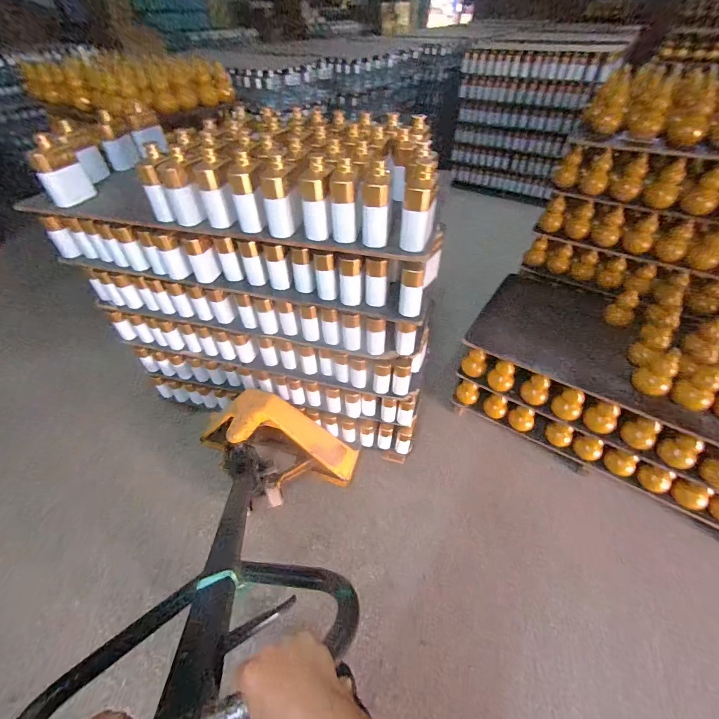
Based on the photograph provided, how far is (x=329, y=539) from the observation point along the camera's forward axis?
124.2 cm

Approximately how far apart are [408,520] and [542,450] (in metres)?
0.625

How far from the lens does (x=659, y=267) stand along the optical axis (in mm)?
1374

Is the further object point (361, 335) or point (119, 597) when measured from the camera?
point (119, 597)

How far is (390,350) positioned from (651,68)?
4.829 ft

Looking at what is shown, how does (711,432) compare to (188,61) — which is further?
(188,61)

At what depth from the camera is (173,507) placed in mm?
1321

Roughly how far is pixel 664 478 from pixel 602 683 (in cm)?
67.2

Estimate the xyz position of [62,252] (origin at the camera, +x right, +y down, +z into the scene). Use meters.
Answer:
(-0.892, -0.322, 1.029)

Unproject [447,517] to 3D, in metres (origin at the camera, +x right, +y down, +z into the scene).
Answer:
(0.327, 0.592, 1.280)

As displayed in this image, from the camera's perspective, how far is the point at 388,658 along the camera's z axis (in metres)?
1.040

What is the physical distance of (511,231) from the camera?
5.528 feet

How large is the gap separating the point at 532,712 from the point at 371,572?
54.2cm

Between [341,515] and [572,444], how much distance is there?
3.054 feet

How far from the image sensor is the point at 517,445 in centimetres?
145.1

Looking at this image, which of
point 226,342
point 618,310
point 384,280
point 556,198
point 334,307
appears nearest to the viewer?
point 384,280

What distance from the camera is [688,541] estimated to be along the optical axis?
1189 millimetres

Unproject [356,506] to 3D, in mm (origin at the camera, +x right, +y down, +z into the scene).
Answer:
(-10, 557, 1295)

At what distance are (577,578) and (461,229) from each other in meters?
1.552

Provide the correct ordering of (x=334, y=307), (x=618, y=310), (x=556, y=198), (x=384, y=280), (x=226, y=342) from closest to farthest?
(x=384, y=280)
(x=334, y=307)
(x=226, y=342)
(x=618, y=310)
(x=556, y=198)

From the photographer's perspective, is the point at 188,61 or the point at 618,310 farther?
the point at 188,61

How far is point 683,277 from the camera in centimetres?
137.5

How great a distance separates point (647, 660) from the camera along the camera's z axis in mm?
978
